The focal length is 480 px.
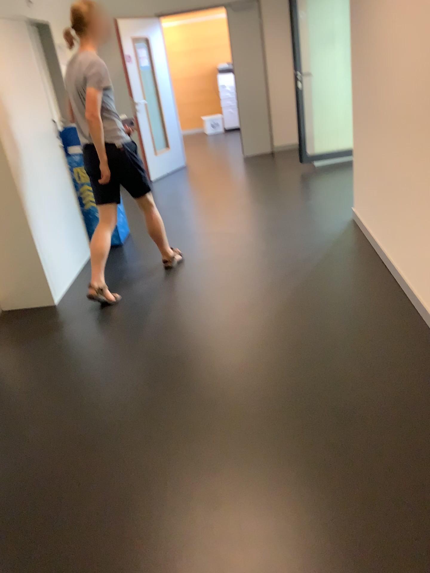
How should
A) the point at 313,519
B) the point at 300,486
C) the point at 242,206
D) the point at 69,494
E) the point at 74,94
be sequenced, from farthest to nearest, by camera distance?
the point at 242,206
the point at 74,94
the point at 69,494
the point at 300,486
the point at 313,519

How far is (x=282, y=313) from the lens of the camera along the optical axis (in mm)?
2836

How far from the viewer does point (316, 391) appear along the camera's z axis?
2.17 meters

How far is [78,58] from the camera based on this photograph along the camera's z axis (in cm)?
295

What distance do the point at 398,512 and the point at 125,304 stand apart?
218cm

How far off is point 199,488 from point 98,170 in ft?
7.07

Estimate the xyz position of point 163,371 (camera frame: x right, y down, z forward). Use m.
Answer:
(-0.27, 0.45, 2.49)

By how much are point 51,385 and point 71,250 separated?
157 cm

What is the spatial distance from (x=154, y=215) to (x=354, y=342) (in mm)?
1727

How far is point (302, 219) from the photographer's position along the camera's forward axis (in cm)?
420

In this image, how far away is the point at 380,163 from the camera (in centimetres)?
298

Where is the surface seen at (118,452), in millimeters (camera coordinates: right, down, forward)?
(-412, 709, 2021)

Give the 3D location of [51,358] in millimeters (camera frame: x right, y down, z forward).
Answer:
(-957, 427, 2779)

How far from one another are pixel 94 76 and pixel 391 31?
68.9 inches

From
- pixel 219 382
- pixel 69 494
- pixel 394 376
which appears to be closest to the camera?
pixel 69 494

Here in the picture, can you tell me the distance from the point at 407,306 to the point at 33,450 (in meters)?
2.07

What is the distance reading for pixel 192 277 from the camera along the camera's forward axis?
11.4 feet

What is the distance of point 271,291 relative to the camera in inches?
122

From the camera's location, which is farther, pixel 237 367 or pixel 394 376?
pixel 237 367

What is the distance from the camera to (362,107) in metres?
3.34

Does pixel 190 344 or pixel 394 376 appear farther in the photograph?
pixel 190 344

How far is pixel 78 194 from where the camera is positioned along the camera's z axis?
4086mm

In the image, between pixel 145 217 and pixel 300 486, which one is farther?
pixel 145 217
